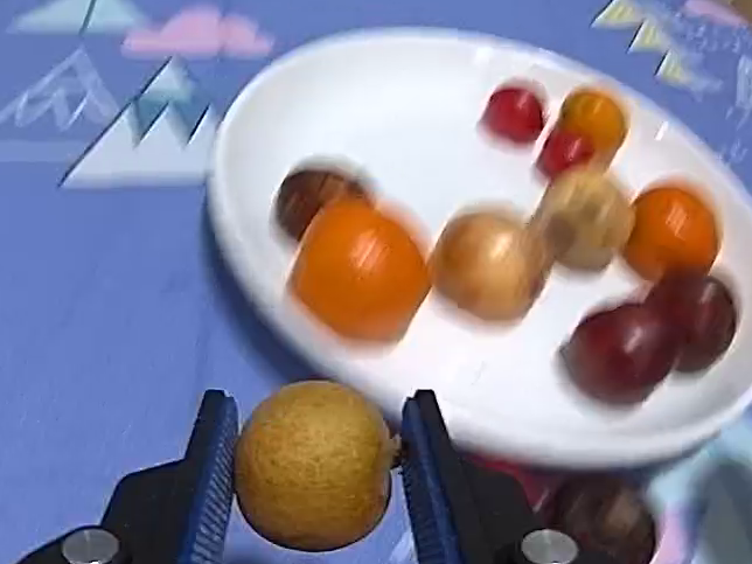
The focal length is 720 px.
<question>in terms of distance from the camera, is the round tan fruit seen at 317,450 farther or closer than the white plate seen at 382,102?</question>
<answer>closer</answer>
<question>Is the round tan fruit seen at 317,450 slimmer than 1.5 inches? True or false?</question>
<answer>True.</answer>
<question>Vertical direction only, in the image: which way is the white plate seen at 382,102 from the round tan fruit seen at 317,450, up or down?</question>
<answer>up</answer>
